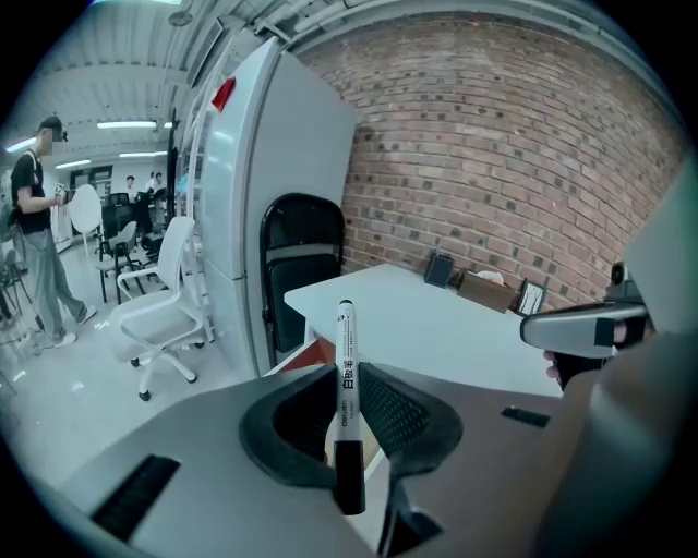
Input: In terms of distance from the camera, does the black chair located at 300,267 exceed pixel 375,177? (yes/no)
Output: No
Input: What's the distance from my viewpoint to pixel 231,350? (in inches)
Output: From the viewpoint of this photo, pixel 231,350 is 28.6 in away.
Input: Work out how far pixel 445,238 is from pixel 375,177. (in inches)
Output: Going straight from pixel 445,238 to pixel 375,177 covers 18.2 in.
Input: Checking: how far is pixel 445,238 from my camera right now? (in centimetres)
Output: The distance between the lens and pixel 445,238 is 66.2 cm.
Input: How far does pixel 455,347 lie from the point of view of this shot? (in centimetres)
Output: From the lens, pixel 455,347 is about 28.8 cm away.
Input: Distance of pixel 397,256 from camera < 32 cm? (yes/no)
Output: No
